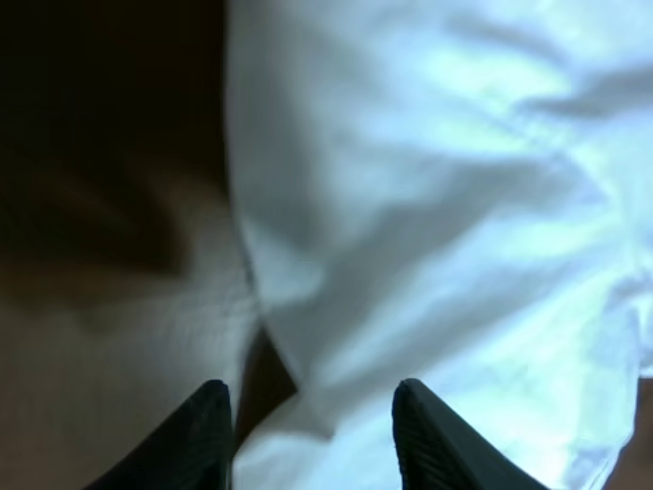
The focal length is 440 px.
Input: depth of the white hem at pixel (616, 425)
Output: 20.2 centimeters.
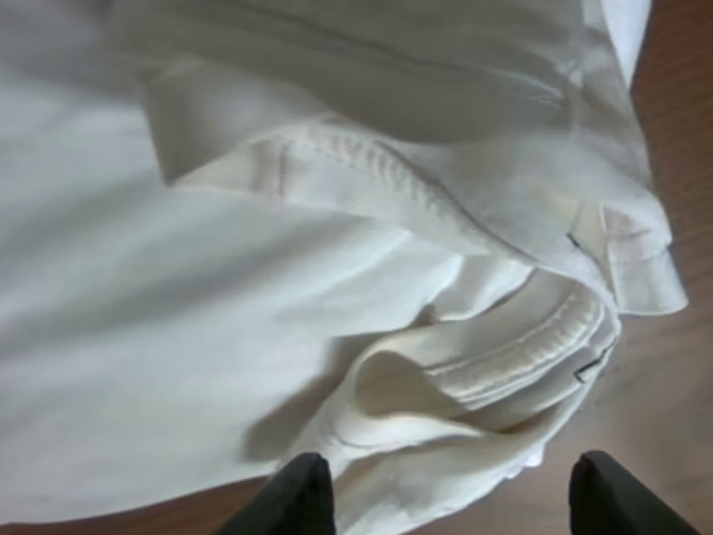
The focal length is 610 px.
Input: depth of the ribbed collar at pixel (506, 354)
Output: 15.5 centimeters.
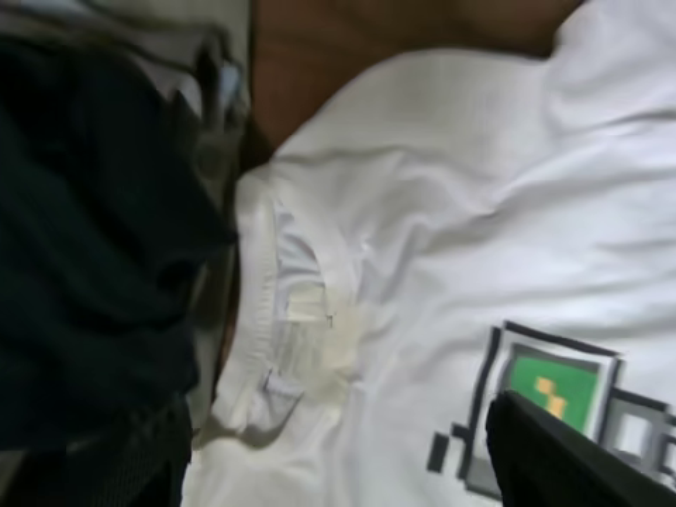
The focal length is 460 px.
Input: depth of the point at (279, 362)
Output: 28.5 centimeters.
